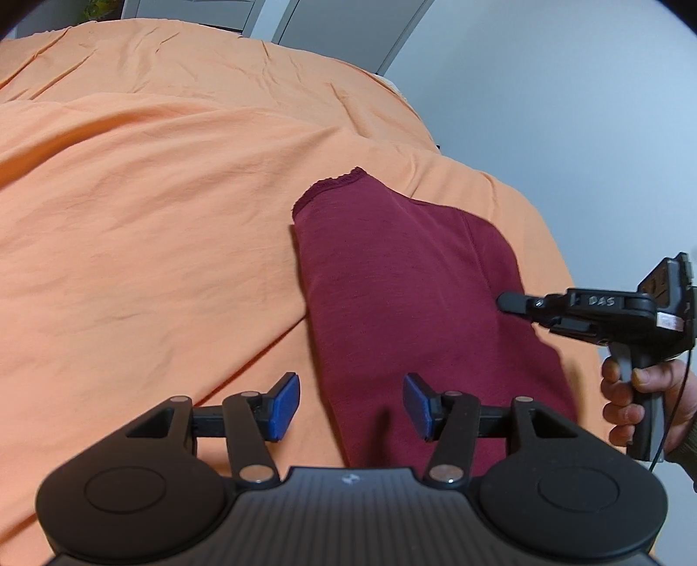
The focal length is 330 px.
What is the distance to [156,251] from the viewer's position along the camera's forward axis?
218 mm

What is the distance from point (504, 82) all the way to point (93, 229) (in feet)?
6.866

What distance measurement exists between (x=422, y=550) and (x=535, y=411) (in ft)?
0.199

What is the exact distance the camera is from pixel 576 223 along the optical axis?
3.897 ft

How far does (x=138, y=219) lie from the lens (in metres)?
0.222

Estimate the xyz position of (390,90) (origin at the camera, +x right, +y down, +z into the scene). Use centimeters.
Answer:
(14.4, -78.8, 101.5)

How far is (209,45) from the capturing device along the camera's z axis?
2.271ft

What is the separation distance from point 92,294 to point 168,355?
0.252ft

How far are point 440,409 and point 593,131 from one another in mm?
1619

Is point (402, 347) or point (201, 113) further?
point (201, 113)

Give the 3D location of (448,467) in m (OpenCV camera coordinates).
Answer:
(0.021, 0.035, 0.062)

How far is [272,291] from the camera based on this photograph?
24.6 cm

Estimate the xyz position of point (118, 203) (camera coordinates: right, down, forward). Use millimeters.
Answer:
(-201, -86, 218)

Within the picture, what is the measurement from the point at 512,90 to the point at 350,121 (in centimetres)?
139.7

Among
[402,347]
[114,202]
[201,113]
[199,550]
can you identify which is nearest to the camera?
[199,550]

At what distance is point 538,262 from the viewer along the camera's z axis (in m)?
0.511

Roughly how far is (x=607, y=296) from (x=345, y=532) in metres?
0.263

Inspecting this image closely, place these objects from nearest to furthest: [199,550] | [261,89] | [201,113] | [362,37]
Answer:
[199,550], [201,113], [261,89], [362,37]

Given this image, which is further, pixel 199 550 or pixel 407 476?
pixel 407 476

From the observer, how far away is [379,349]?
169mm

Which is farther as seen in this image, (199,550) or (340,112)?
(340,112)

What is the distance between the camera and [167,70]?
1.779 ft

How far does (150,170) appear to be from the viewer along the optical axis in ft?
0.807
